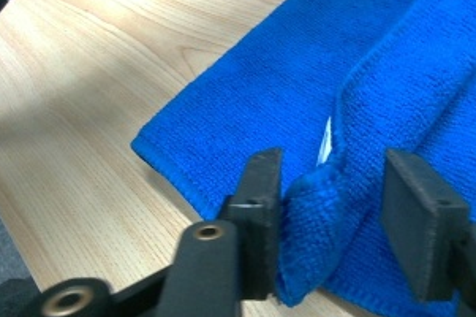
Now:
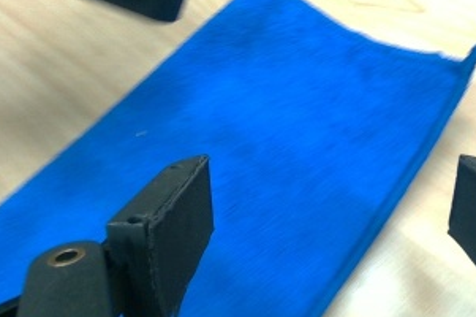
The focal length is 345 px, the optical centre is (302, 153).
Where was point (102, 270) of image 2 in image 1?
on the gripper
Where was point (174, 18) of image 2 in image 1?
moved
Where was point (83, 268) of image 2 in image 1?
on the gripper
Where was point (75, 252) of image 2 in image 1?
on the gripper
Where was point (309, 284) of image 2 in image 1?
out of view
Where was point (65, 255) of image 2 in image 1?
on the gripper
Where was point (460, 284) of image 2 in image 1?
out of view
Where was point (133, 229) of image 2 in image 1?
on the gripper
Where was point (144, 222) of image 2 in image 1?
on the gripper
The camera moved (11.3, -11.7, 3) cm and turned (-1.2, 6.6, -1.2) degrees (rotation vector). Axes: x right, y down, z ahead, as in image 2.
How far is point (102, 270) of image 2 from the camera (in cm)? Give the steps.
In image 1: it moves with the camera, so can't triangulate
Depth ~ 5.8 cm
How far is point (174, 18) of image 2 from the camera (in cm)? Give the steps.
In image 1: it moved, so can't triangulate
Depth ~ 13.0 cm
